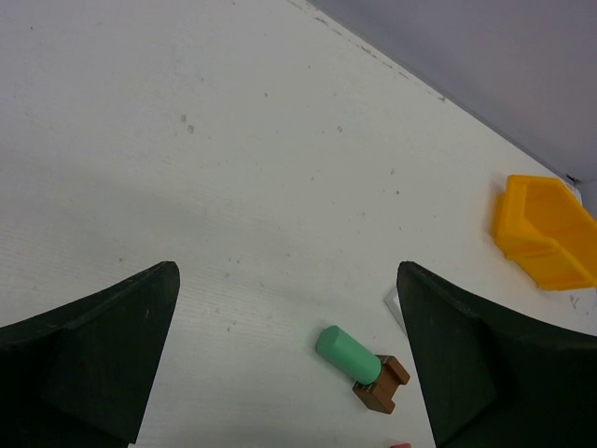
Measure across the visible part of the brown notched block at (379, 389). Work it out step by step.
Physical size ≈ 5.2 cm
Edges: (366, 406), (400, 364)
Size in pixels = √((400 - 366)² + (406 - 364)²) = 54 px
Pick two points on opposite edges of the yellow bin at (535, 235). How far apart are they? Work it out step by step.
Physical size ≈ 17.7 cm
Edges: (544, 177), (544, 288)
Size in pixels = 288 - 177 = 111 px
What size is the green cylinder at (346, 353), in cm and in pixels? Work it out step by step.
Physical size ≈ 6.7 cm
Edges: (320, 333), (376, 377)
Size in pixels = √((376 - 320)² + (377 - 333)²) = 71 px
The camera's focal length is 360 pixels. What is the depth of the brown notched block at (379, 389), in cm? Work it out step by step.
Depth = focal length × physical size / size in pixels = 360 × 5.2 / 54 = 34.7 cm
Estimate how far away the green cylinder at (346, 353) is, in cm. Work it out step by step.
Depth = focal length × physical size / size in pixels = 360 × 6.7 / 71 = 34.0 cm
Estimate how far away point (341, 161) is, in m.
0.419
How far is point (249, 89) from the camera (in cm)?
37.5
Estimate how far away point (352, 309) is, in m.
0.375
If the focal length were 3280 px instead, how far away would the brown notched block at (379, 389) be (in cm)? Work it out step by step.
Depth = focal length × physical size / size in pixels = 3280 × 5.2 / 54 = 315.9 cm
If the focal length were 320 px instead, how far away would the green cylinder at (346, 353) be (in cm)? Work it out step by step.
Depth = focal length × physical size / size in pixels = 320 × 6.7 / 71 = 30.2 cm
